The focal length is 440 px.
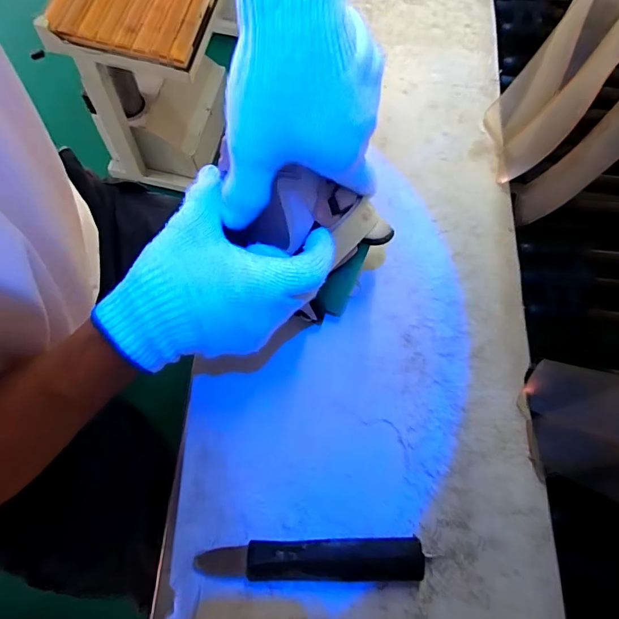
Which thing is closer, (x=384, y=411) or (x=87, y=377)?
(x=87, y=377)

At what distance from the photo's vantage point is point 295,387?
37.9 cm

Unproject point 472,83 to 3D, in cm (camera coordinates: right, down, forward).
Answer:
(18.7, -26.1, 50.4)

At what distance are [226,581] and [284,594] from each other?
4.4 centimetres

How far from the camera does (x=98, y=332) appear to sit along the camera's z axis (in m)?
0.290

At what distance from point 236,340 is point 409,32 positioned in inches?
18.13

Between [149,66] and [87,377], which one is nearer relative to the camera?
[87,377]

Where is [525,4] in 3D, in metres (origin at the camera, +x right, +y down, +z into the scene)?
(0.309, -0.435, 0.625)

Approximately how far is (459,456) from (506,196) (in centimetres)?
27.0

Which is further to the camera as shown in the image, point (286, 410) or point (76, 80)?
point (76, 80)

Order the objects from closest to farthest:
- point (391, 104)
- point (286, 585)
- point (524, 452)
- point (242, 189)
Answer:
point (242, 189)
point (286, 585)
point (524, 452)
point (391, 104)

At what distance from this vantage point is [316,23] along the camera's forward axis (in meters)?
0.231

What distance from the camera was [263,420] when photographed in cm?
36.8

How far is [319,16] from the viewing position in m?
0.231

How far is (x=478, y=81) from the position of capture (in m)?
0.507

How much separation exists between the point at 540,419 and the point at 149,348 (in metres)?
0.314

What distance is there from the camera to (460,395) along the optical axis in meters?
0.385

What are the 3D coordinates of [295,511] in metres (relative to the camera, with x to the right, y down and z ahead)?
(-0.011, 0.160, 0.347)

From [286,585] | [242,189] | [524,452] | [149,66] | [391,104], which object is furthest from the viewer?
[149,66]

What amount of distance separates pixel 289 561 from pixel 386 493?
92 mm

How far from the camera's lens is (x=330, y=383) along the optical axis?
0.382 meters

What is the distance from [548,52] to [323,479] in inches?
16.95

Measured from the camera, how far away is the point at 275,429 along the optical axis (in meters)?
0.366
